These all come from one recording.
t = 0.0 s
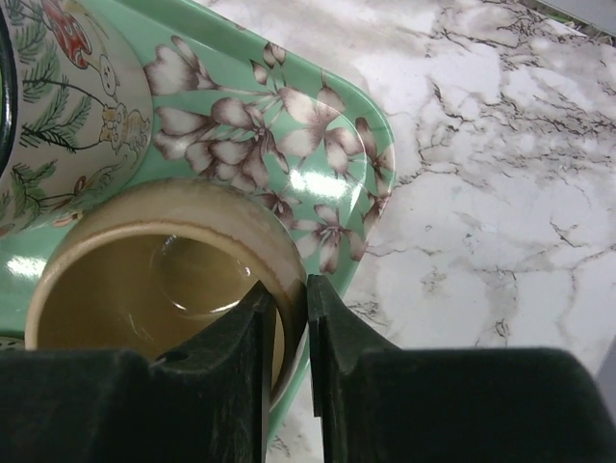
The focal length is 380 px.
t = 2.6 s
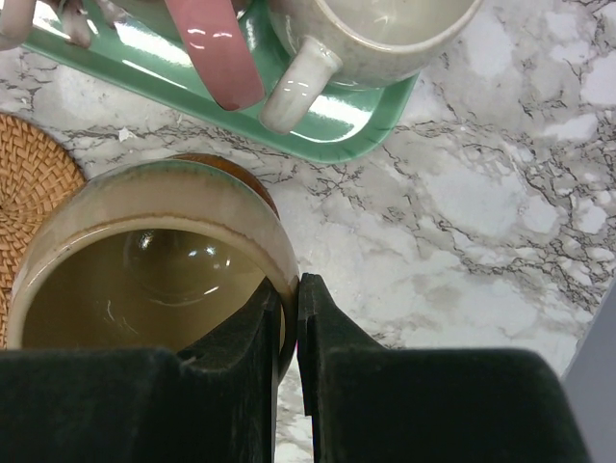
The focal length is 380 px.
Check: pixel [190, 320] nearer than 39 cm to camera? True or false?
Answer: true
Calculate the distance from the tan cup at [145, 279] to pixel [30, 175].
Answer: ~11.9 cm
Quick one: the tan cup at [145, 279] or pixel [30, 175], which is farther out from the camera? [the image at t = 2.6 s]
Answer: Farther: pixel [30, 175]
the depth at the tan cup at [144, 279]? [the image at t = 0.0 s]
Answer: I'd say 17.0 cm.
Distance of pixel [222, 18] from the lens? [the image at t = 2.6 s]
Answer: Depth: 11.4 cm.
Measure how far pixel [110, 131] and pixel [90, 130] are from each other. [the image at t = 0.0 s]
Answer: My estimate is 1.5 cm.
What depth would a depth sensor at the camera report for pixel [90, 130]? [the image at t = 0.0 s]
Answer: 12.0 cm from the camera.
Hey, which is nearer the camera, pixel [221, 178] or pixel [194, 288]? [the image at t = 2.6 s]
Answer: The nearer one is pixel [221, 178].
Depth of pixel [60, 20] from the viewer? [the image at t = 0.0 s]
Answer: 10.5 cm, roughly.
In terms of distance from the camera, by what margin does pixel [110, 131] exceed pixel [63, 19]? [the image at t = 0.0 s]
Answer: Pixel [110, 131] is 2.7 cm farther back.
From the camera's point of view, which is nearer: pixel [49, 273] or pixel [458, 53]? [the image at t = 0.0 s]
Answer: I'd say pixel [49, 273].
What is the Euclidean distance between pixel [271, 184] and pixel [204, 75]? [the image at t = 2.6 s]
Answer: approx 12.6 cm
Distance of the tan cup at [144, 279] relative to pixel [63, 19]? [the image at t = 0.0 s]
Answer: 10.3 cm
